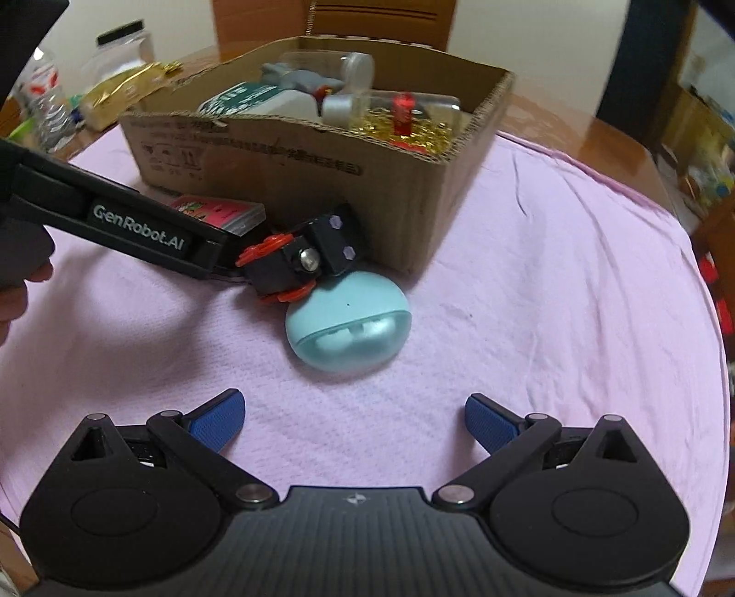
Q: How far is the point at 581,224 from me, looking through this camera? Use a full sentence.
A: Along the camera's viewing axis, the point at 581,224 is 8.8 inches out.
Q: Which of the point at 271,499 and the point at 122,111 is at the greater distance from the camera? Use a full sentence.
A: Of the two, the point at 271,499 and the point at 122,111, the farther is the point at 122,111.
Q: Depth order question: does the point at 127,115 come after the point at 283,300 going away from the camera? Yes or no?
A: yes
